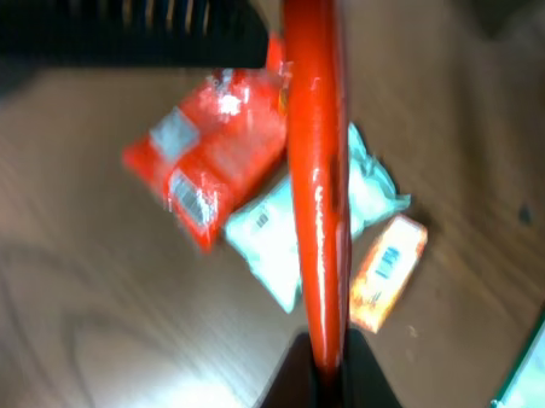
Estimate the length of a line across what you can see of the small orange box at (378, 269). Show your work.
Physical size ≈ 3.1 cm
Edge pixels: (363, 261), (405, 283)
Size in pixels = √((405 − 363)² + (283 − 261)²) = 47 px
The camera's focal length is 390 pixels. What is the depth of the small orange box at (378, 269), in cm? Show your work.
Depth = focal length × physical size ÷ size in pixels = 390 × 3.1 ÷ 47 = 25.7 cm
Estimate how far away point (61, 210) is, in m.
0.331
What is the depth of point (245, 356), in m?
0.300
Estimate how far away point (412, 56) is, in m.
0.351
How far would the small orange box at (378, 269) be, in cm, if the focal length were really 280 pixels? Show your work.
Depth = focal length × physical size ÷ size in pixels = 280 × 3.1 ÷ 47 = 18.5 cm
